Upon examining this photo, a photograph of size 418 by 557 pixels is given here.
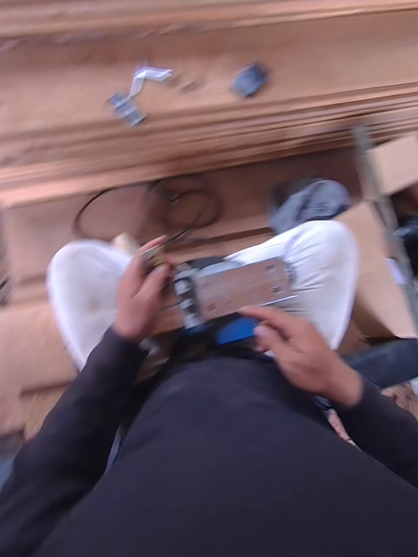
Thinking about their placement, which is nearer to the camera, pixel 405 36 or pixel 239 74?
pixel 239 74

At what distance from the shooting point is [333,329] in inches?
18.94

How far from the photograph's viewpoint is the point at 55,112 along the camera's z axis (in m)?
0.489

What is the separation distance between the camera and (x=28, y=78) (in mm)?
507

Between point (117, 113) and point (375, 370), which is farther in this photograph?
point (375, 370)

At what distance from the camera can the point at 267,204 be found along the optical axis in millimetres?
720

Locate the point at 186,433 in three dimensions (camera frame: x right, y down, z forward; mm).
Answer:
(-22, 155, 270)

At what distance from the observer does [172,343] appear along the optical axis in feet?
1.589

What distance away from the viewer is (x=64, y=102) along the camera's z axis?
501 mm

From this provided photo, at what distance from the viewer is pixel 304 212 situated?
674mm

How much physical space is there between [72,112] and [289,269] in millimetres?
520

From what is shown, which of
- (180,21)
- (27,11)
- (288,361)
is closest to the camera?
(288,361)

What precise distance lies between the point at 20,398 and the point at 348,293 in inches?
30.55

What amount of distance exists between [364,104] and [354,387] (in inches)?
27.23

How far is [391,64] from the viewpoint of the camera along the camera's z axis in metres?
0.599

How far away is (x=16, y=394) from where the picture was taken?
0.627 m

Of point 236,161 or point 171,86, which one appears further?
point 236,161

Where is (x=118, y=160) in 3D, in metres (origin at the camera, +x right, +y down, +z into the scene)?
(-0.213, -0.281, 0.604)

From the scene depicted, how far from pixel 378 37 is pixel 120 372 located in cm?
92.9

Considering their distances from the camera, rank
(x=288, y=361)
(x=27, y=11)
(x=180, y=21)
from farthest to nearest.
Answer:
(x=180, y=21) → (x=27, y=11) → (x=288, y=361)

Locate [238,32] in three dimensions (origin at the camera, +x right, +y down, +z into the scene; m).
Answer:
(0.071, -0.581, 0.583)

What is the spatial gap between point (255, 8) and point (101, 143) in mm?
457

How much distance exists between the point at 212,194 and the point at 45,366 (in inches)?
23.78
